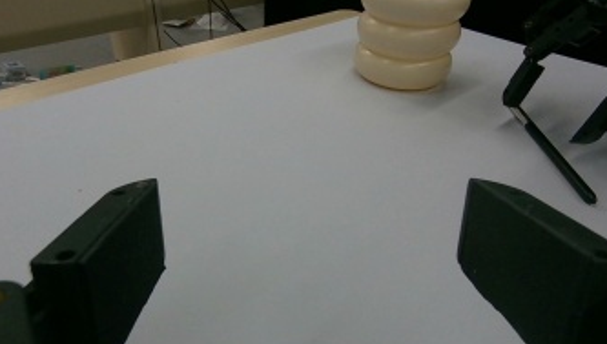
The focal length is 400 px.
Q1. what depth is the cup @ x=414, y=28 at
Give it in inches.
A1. Roughly 14.7 inches from the viewpoint.

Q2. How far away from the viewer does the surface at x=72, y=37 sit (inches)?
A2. Looks like 60.5 inches.

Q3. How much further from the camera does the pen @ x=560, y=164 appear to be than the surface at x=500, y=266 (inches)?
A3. By about 8.8 inches.

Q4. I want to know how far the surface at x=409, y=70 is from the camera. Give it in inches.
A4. Around 15.6 inches.

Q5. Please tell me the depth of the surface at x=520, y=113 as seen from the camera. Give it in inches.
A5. It's roughly 14.3 inches from the lens.

